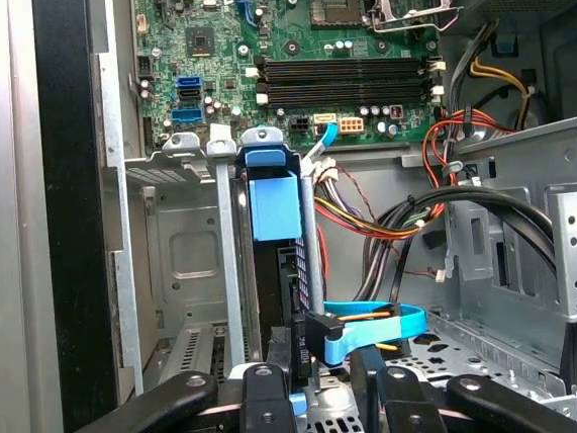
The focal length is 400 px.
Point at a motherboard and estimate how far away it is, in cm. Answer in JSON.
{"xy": [254, 37], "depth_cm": 31.8}
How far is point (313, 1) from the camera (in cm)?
32.5
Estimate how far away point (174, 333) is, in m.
0.311
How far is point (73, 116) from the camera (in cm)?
14.4
